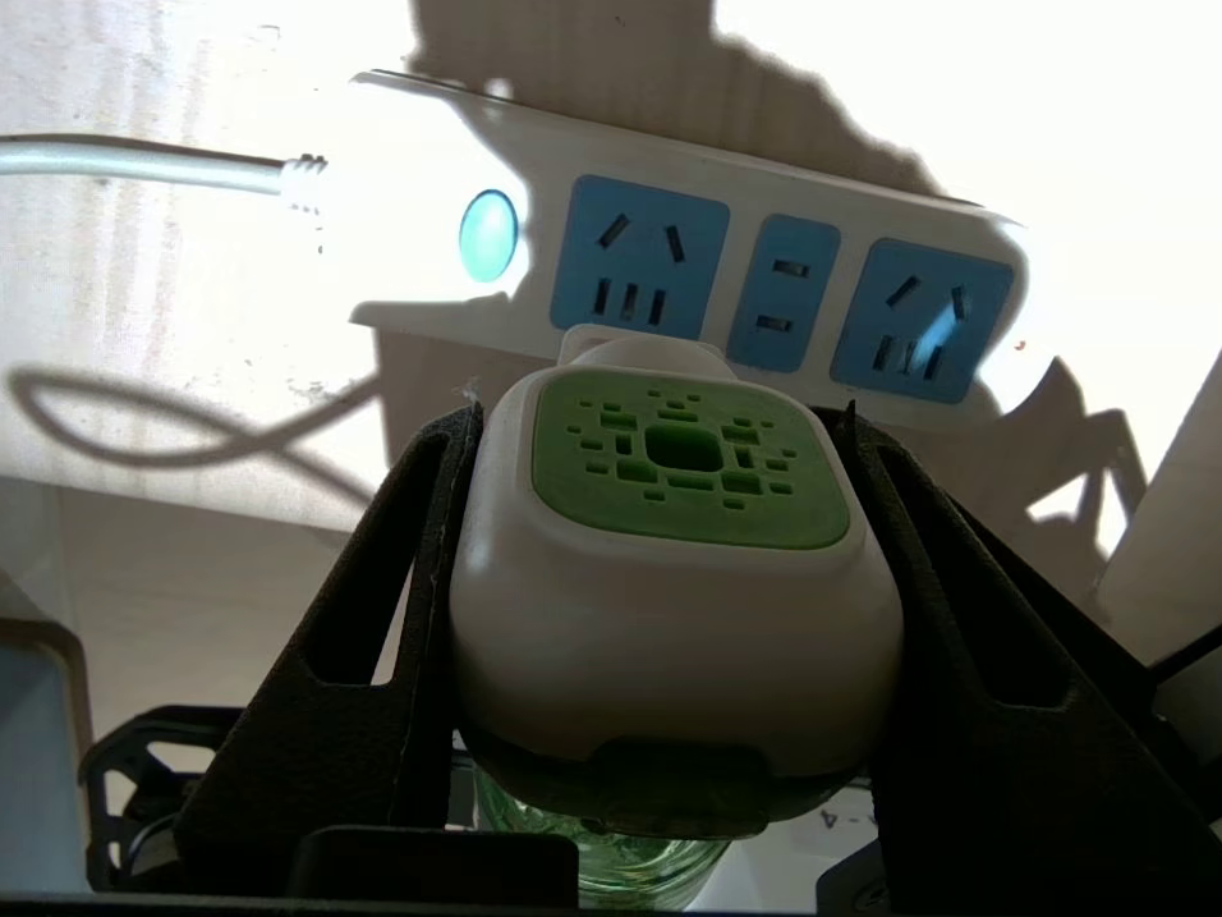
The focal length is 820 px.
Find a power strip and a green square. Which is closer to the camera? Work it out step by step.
Power strip: at (569, 221), depth: about 19.5 cm
Green square: at (678, 458), depth: about 9.4 cm
Comparison: 9.4 < 19.5
Closer to the camera: green square
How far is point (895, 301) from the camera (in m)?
0.203
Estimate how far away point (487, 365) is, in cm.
22.0
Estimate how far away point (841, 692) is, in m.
0.078
